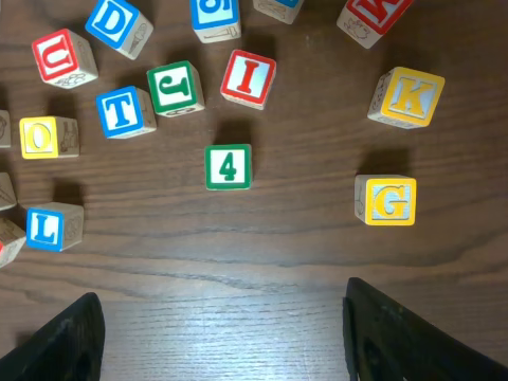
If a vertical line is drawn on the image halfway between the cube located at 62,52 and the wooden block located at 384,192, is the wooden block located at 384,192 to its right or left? right
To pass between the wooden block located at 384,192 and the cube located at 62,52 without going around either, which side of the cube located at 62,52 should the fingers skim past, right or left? right
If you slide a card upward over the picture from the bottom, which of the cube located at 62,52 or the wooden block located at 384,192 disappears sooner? the wooden block
